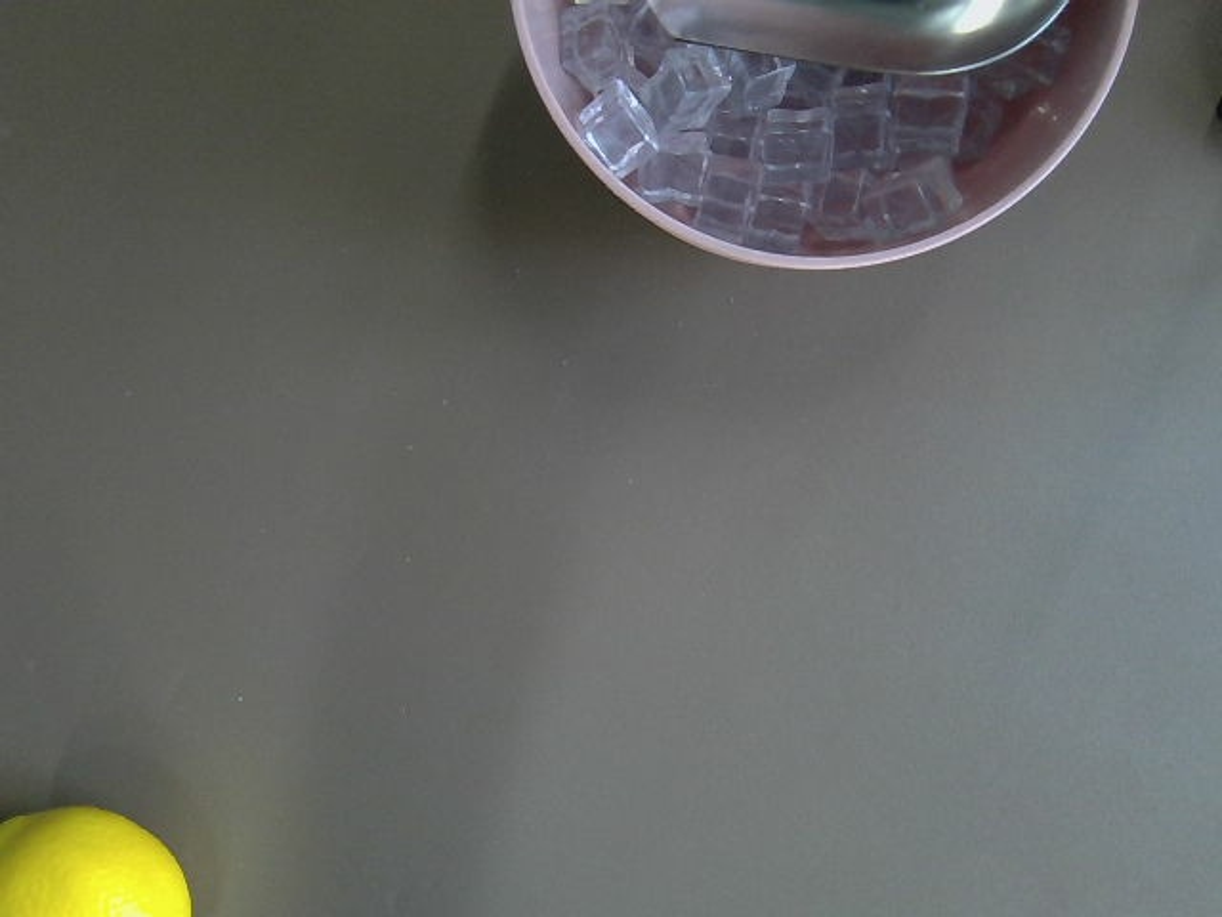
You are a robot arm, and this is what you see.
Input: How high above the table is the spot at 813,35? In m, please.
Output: 0.081
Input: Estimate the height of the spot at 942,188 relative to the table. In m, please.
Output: 0.067
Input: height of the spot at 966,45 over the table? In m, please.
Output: 0.091
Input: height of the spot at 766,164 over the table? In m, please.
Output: 0.052
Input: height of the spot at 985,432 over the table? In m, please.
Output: 0.000
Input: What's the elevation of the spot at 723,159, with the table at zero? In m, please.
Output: 0.052
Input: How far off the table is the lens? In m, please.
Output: 0.378
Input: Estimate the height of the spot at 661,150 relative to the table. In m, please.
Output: 0.057
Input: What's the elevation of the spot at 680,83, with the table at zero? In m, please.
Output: 0.061
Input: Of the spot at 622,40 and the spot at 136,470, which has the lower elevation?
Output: spot at 136,470
